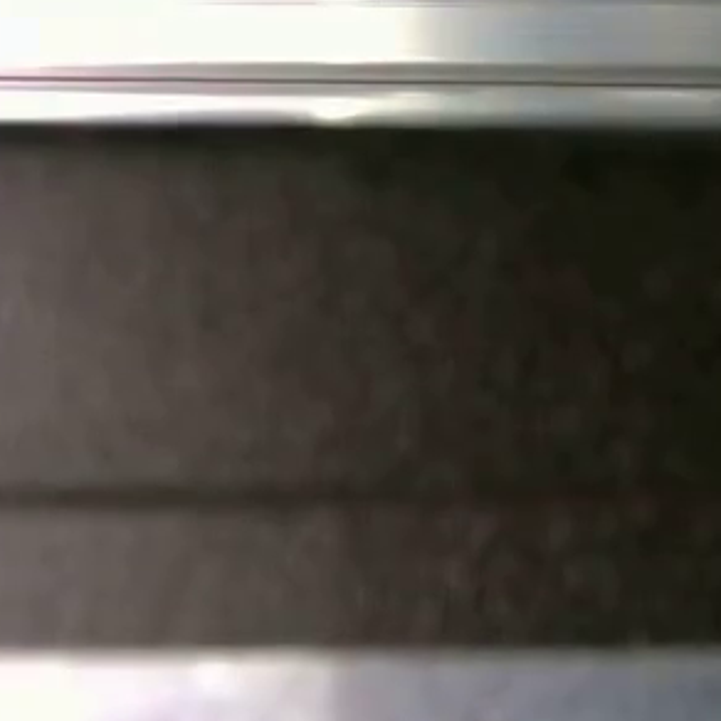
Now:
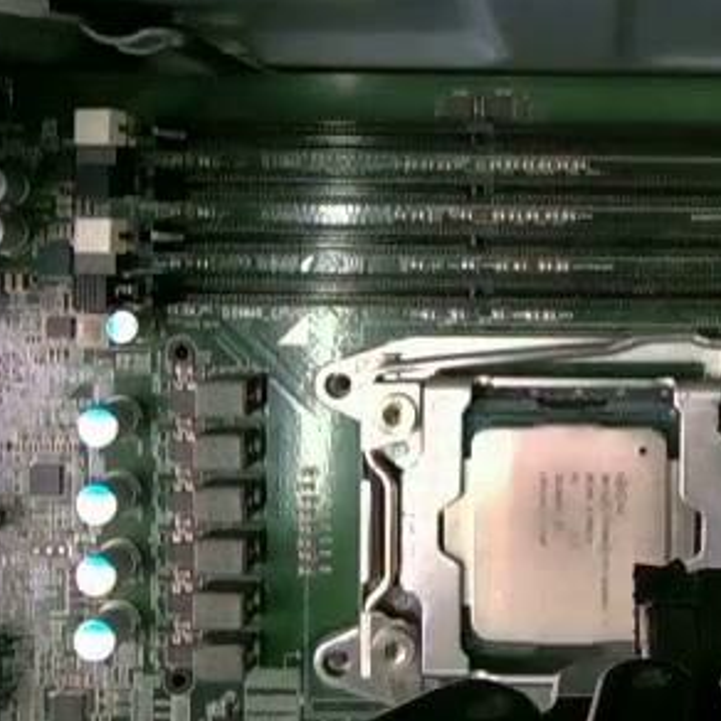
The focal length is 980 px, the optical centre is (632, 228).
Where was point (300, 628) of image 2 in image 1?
out of view
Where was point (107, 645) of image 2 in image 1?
out of view
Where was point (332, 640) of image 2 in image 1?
out of view
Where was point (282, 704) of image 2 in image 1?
out of view
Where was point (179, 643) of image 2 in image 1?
out of view
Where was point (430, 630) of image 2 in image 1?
out of view
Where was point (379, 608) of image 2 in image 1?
out of view
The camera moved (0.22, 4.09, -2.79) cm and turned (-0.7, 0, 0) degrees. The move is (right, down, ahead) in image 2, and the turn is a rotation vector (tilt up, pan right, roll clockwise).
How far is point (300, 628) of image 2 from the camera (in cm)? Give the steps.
In image 1: out of view, so can't triangulate
Estimated depth ≈ 19.6 cm
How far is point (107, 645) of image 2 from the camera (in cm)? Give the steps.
In image 1: out of view, so can't triangulate
Estimated depth ≈ 18.7 cm
